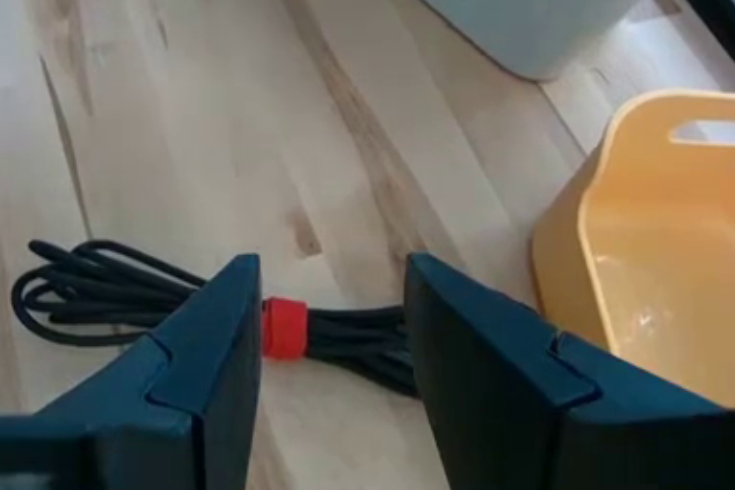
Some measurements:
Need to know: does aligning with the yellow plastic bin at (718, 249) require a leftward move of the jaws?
No.
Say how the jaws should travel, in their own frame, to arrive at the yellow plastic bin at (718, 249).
7.4 inches right / 2.9 inches down / 6.3 inches forward.
